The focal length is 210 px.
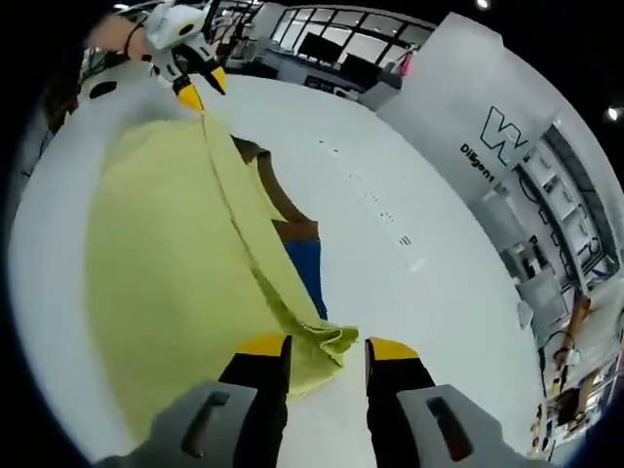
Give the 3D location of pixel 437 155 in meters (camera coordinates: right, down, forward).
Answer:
(1.338, -1.051, 2.009)

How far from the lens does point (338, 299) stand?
7.06 inches

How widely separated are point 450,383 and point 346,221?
0.811 feet

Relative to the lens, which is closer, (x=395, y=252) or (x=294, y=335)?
(x=294, y=335)

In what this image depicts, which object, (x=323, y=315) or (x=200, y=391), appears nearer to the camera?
(x=200, y=391)

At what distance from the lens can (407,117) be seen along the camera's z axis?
2.050 meters

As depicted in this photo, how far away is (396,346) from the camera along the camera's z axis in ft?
0.303

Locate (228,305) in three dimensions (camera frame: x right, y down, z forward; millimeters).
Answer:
(-65, 42, 126)

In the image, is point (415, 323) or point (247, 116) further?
point (247, 116)

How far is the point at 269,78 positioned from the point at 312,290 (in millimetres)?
2659

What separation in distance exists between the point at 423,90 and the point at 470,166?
106.8 centimetres

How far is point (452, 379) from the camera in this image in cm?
17.8

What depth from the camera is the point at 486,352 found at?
9.30 inches

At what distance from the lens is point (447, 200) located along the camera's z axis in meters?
0.527

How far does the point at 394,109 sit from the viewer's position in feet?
6.902

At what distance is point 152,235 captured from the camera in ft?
0.401
